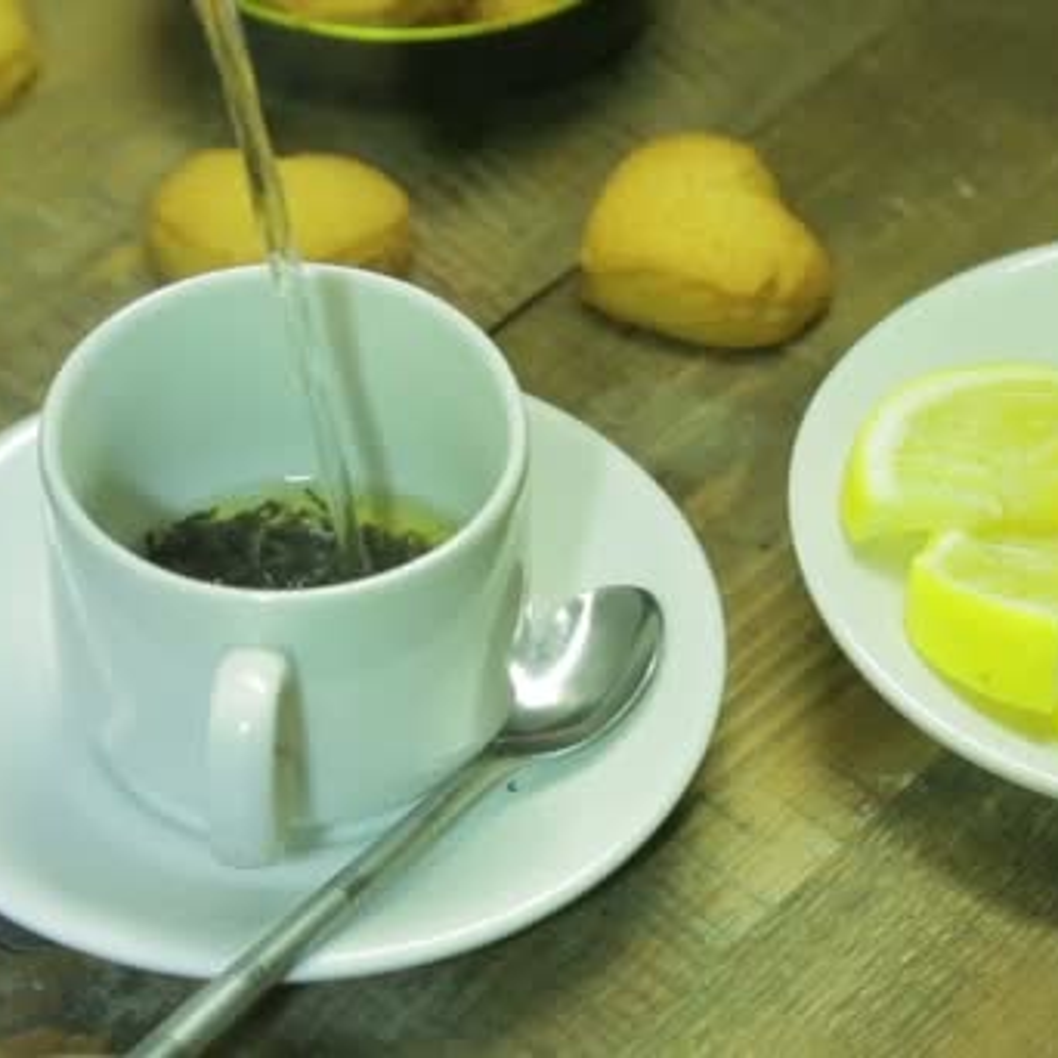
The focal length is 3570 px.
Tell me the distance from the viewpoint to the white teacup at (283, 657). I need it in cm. approximately 49.1 centimetres
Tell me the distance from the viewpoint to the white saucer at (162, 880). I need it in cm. approximately 51.6 centimetres
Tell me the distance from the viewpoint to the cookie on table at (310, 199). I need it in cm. approximately 63.9 centimetres
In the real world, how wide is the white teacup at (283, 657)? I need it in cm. approximately 6.7 centimetres
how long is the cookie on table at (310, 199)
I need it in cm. approximately 4.6 centimetres
